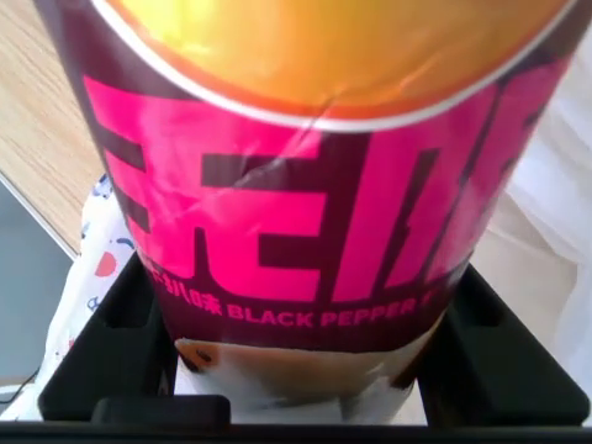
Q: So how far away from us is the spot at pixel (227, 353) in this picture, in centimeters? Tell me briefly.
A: Estimated at 7.4 centimetres.
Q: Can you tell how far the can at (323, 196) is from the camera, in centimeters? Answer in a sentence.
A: I'd estimate 5.0 centimetres.
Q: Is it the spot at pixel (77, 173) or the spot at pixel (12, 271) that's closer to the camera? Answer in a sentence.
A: Pretty sure it's the spot at pixel (77, 173).
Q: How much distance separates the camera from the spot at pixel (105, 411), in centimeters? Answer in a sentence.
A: It's 6.0 centimetres away.
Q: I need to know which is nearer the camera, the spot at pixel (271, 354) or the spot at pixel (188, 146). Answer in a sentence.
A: The closer one is the spot at pixel (188, 146).
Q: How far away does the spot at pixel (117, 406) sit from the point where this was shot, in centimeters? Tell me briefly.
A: Roughly 6.1 centimetres from the viewpoint.
